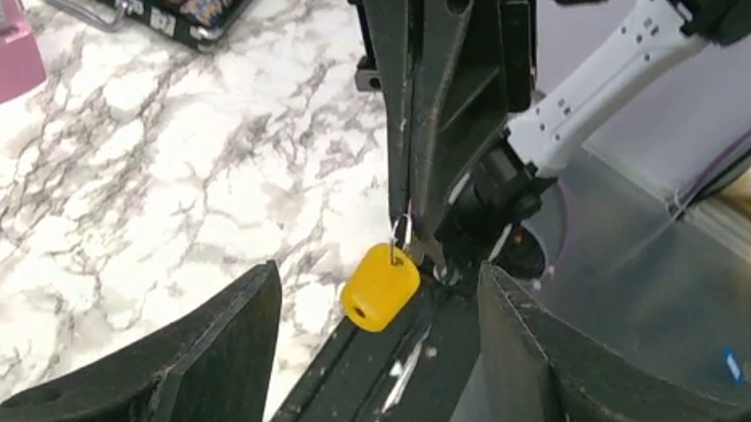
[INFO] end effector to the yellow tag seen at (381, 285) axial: 1.7 inches
